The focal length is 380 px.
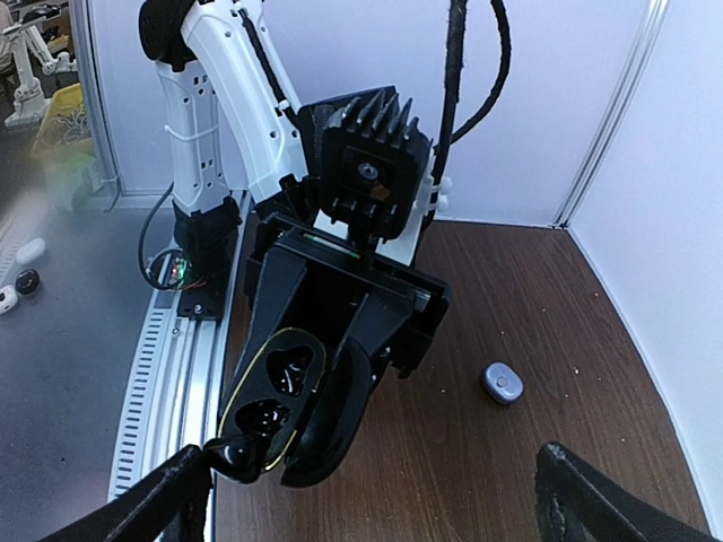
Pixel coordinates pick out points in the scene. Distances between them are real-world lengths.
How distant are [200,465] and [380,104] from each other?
122mm

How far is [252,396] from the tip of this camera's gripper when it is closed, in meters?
0.047

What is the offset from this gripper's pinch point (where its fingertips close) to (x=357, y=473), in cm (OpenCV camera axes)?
(-1.2, 18.0, 30.5)

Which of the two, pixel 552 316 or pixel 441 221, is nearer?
pixel 552 316

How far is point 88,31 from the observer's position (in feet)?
1.399

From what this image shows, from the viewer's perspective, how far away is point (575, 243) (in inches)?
30.80

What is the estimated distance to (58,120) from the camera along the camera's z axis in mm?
702

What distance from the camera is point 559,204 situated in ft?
2.755

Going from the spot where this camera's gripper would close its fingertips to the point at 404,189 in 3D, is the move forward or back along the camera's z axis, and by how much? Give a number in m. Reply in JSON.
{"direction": "forward", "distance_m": 0.034}

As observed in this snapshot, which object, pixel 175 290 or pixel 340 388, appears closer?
pixel 340 388

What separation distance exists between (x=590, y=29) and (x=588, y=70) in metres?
0.086

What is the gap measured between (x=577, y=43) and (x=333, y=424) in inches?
30.12

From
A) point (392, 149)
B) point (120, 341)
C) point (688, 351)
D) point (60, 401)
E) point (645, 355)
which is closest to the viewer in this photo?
point (392, 149)

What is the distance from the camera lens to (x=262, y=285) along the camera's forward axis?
155 millimetres

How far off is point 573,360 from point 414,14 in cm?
61.6

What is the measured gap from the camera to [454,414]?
0.465 meters

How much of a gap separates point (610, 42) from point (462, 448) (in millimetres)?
764

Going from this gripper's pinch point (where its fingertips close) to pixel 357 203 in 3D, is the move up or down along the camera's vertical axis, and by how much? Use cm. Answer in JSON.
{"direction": "up", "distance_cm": 7.8}

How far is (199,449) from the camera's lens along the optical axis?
0.089 m

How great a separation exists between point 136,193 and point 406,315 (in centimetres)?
72.6

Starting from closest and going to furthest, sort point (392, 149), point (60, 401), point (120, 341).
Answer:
1. point (392, 149)
2. point (60, 401)
3. point (120, 341)

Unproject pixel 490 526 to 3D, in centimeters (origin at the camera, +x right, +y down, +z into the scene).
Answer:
(14.5, 30.2, 36.2)

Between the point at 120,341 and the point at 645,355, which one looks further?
the point at 645,355

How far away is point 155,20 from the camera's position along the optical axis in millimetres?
259

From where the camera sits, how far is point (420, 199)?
16.3cm

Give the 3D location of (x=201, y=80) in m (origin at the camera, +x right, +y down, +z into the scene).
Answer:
(-0.169, -0.193, 0.336)

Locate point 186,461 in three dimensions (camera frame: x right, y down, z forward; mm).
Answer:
(-46, 49, 82)
